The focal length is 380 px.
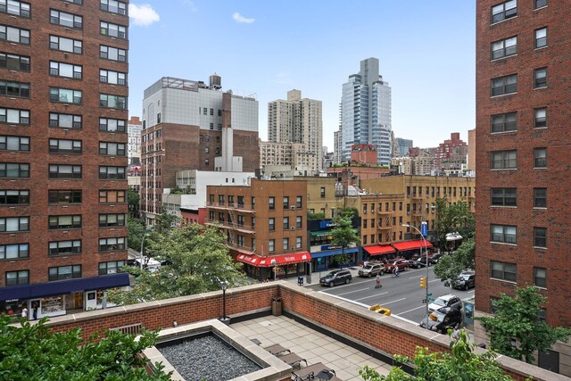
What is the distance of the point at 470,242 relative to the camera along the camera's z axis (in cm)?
3881

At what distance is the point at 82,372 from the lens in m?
4.66

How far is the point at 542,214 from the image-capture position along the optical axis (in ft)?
83.5

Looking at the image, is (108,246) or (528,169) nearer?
(528,169)

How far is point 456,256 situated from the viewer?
37.6 metres

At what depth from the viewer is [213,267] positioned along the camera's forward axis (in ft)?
91.6

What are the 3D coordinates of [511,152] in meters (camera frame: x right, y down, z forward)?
(16.10, -2.73, 27.19)

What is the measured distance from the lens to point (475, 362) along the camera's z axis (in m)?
5.08

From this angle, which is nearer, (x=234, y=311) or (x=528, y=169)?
(x=234, y=311)

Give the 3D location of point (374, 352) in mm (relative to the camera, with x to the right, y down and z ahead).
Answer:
(2288, 4184, 9844)

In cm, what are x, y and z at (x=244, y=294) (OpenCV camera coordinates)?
(-138, 344, 1271)

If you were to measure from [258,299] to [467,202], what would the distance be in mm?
74349

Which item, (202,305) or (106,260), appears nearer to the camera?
(202,305)

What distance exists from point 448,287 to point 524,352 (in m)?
31.2

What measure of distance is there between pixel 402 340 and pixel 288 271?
44.3 m

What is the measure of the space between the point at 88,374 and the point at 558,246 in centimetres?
2833

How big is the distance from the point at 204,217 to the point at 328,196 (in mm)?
21284

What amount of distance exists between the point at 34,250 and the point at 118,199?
9.22 m

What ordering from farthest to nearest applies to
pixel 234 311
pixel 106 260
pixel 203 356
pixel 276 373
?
1. pixel 106 260
2. pixel 234 311
3. pixel 203 356
4. pixel 276 373

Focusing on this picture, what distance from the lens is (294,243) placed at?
53.2m

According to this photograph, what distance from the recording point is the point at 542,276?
25.6 meters

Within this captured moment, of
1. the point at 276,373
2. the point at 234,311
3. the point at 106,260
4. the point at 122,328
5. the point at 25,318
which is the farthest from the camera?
the point at 106,260

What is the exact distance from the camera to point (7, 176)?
3588cm
